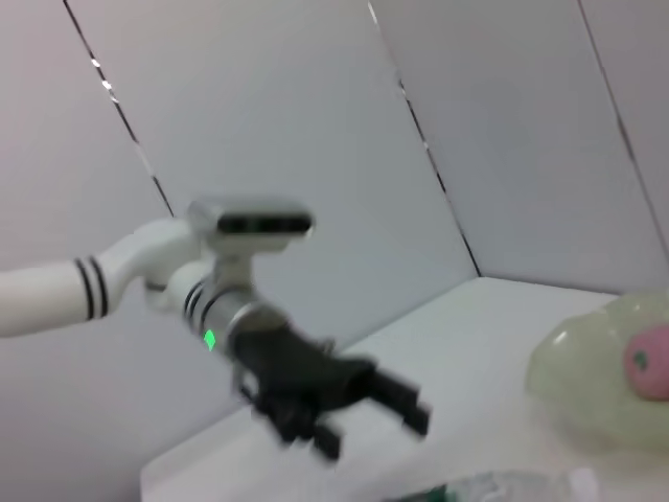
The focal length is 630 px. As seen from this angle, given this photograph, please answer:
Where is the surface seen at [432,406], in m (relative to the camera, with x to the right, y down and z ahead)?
(0.100, 0.169, 0.699)

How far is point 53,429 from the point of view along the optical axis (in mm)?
912

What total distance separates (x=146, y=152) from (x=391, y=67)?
1.293ft

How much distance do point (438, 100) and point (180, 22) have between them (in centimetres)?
38.4

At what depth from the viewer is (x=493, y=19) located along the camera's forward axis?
73.0 centimetres

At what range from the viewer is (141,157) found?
91.0 centimetres

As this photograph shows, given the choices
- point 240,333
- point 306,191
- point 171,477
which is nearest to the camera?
point 240,333

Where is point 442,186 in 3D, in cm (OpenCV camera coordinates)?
(16.5, -10.8, 103.6)

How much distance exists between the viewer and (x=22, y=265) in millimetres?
882

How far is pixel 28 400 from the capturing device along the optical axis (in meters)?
0.900

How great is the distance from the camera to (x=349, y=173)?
0.996 m

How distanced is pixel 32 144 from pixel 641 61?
0.751 m

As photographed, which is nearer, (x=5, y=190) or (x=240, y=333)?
(x=240, y=333)

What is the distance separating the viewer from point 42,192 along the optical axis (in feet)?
2.888

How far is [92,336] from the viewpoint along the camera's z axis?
918 millimetres

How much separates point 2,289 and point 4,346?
0.441 m

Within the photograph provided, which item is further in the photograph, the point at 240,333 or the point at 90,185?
the point at 90,185

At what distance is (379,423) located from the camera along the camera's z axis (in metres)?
0.713

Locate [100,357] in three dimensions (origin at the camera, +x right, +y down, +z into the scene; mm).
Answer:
(-349, 152, 924)

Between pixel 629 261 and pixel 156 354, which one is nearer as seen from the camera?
pixel 629 261

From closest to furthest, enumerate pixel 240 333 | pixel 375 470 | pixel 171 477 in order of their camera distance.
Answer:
pixel 240 333
pixel 375 470
pixel 171 477

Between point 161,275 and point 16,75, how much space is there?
0.479 meters

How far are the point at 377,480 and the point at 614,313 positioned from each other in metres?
0.278
